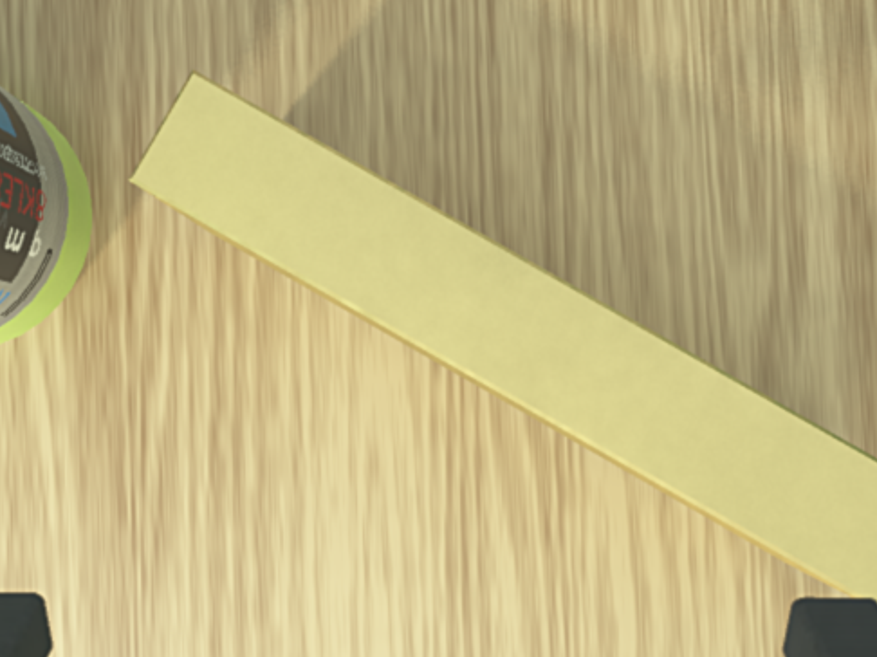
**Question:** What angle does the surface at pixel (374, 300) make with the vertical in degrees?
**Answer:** 90

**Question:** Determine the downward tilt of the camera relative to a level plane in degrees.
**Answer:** 86

